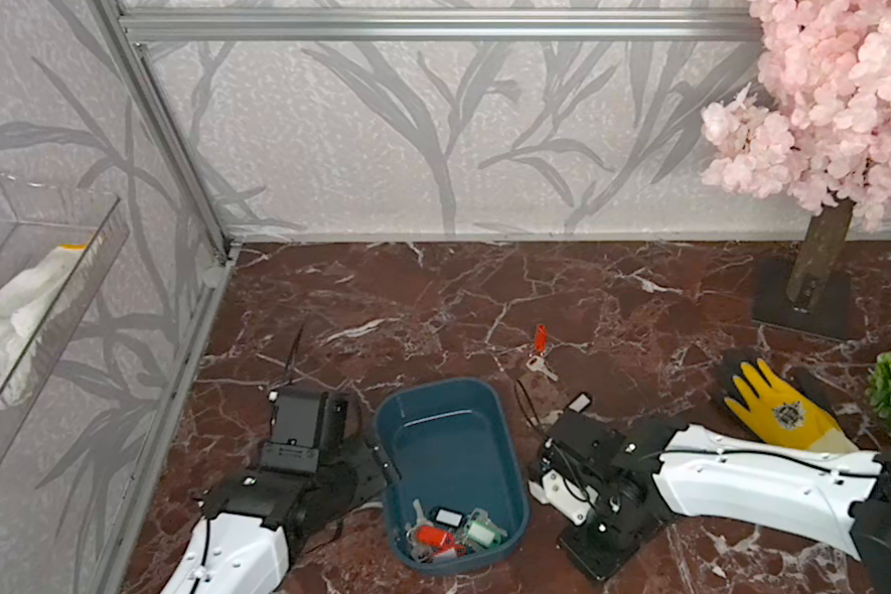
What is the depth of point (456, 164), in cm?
116.6
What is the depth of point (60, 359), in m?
0.694
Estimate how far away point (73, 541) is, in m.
0.900
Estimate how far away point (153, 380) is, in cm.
109.2
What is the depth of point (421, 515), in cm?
92.0
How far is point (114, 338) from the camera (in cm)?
99.1
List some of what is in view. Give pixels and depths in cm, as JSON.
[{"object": "white glove on shelf", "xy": [9, 330], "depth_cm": 64.4}]
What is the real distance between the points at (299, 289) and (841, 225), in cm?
81.2
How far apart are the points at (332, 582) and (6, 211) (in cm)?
54.3
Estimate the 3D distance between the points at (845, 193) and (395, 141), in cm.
64.4
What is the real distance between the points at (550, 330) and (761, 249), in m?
0.390
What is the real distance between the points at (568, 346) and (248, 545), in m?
0.625
